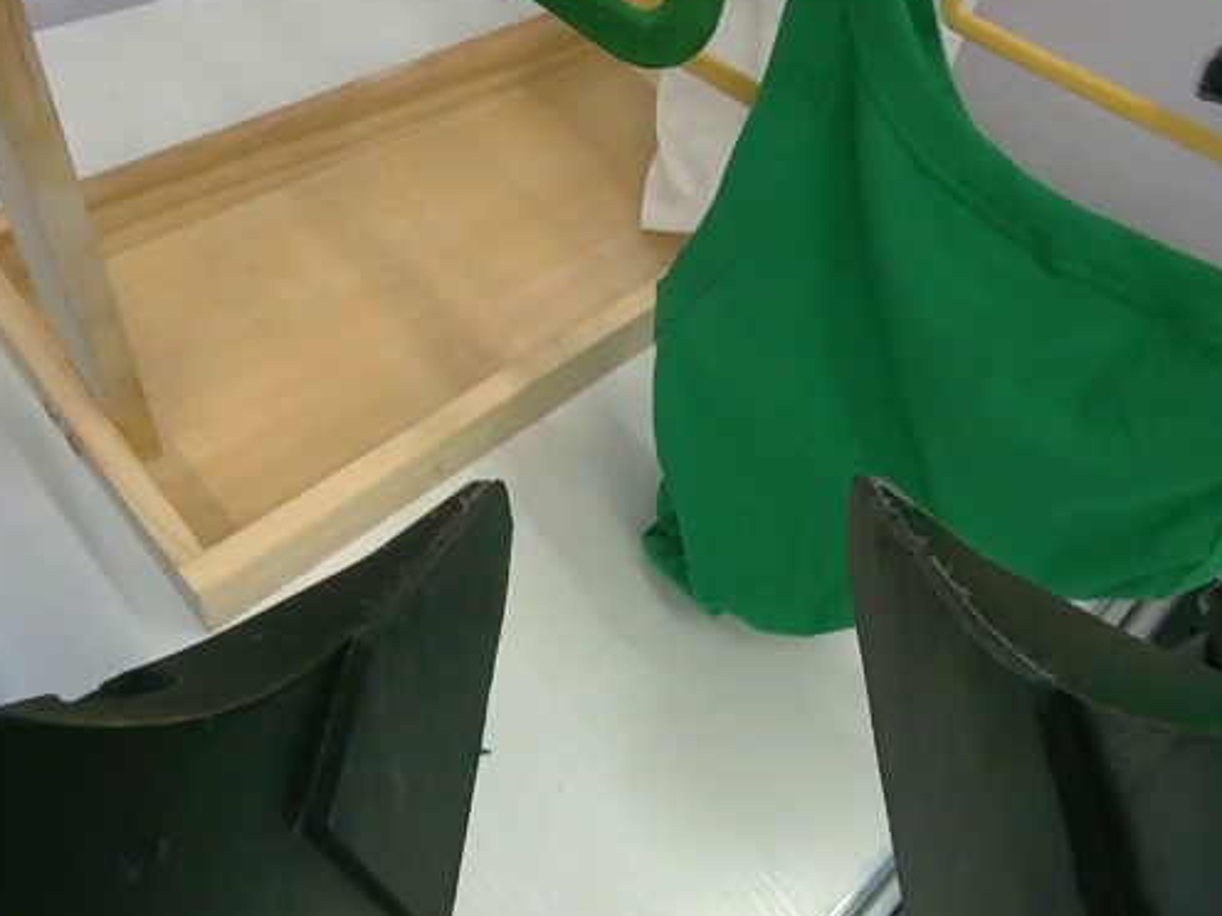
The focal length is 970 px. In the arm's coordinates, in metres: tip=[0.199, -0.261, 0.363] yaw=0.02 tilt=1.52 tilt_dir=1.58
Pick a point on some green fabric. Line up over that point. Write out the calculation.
Green fabric: pixel (1109, 408)
Going straight down, the gripper lands at: (478, 884)
Offset right in the image ≈ 0.182 m
Offset up in the image ≈ 0.122 m
Image right, in the arm's axes = (cos(yaw), sin(yaw)) = (cos(0.02), sin(0.02)) = (1.000, 0.020)
Image up, in the arm's axes = (-sin(yaw), cos(yaw)) = (-0.020, 1.000)
Move = offset right × image right + offset up × image up = 0.182 × (1.000, 0.020) + 0.122 × (-0.020, 1.000) = (0.180, 0.126) m
New position = tip + move = (0.199, -0.261) + (0.180, 0.126) = (0.379, -0.135) m
Length of the move = √(0.180² + 0.126²) = 0.220 m
Lined up before the move (within 0.02 m)? 0.220 ≥ 0.02, so no
